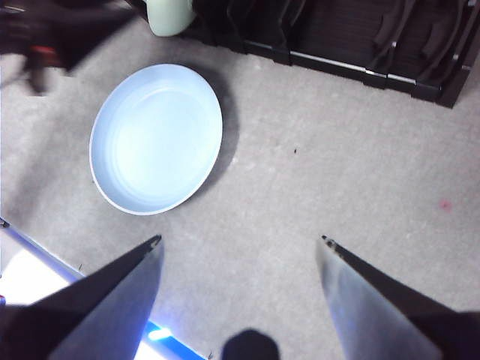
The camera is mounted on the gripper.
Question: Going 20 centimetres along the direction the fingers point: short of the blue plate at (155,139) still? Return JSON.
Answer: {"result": true}

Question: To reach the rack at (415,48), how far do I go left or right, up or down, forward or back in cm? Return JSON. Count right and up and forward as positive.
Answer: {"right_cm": 18.0, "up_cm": 7.1, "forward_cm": 26.9}

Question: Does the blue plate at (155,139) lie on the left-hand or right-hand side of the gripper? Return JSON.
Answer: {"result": "left"}

